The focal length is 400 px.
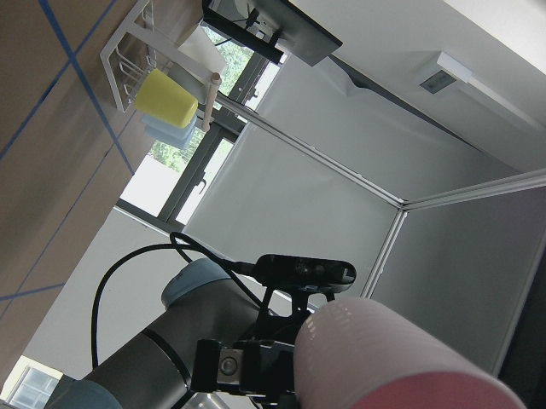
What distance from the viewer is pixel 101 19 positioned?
0.559 meters

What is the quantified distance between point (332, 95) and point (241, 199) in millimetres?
1085

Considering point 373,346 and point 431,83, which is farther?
point 431,83

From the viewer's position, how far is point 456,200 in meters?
1.209

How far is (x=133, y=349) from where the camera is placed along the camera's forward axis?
36.7cm

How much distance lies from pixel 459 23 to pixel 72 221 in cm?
220.5

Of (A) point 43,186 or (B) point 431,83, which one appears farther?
(B) point 431,83

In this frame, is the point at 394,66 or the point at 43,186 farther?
the point at 394,66

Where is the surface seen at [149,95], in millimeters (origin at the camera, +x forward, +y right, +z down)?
(631, -197, -178)

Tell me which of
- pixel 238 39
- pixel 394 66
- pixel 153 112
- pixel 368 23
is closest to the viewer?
pixel 153 112

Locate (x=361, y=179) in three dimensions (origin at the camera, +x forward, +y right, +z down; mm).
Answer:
(1486, 329, -103)

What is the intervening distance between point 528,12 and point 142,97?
2435 millimetres

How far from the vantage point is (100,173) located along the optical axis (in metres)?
0.952

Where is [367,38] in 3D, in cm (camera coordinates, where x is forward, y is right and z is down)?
(263.8, 62.4, -112.0)

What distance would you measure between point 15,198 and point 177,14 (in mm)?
515

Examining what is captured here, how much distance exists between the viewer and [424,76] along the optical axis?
2629mm

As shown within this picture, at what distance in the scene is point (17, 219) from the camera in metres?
0.648

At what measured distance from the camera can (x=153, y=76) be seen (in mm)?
633

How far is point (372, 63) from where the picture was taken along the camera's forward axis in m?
2.845

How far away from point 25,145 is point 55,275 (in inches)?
24.39

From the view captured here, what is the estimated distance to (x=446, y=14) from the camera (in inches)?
85.18

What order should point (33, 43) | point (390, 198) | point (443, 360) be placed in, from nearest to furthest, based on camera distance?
1. point (443, 360)
2. point (33, 43)
3. point (390, 198)

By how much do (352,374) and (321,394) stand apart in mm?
14
